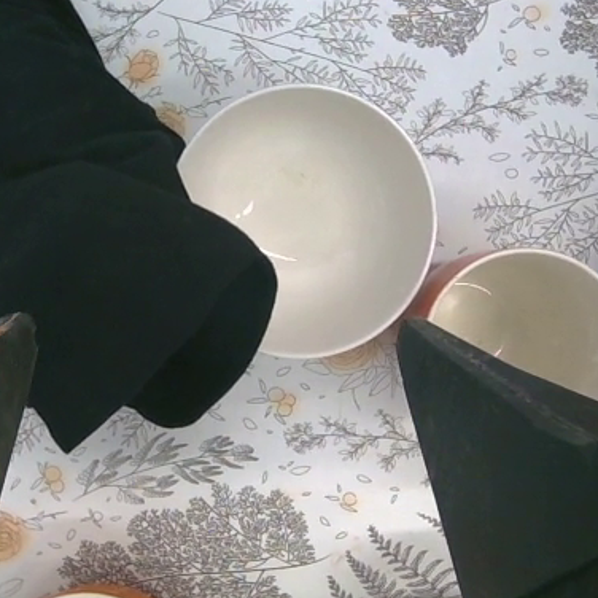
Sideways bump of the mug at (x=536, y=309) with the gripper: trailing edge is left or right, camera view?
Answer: left
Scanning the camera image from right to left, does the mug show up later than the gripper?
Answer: no
